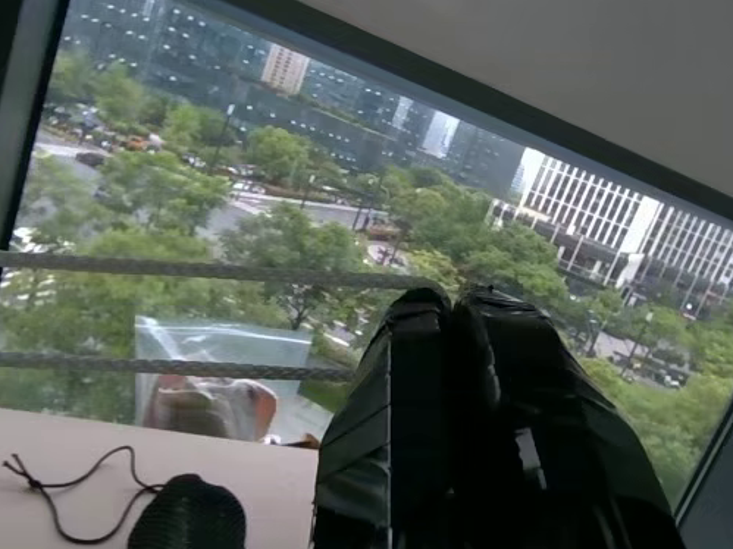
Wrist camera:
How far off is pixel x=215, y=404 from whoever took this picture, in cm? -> 80.3 cm
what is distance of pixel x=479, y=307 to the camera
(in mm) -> 80 mm
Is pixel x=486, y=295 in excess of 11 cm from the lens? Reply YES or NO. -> NO
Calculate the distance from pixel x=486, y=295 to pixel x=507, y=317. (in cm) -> 0.8 cm
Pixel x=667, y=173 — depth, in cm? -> 84.2 cm
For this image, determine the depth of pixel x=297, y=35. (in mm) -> 700 mm
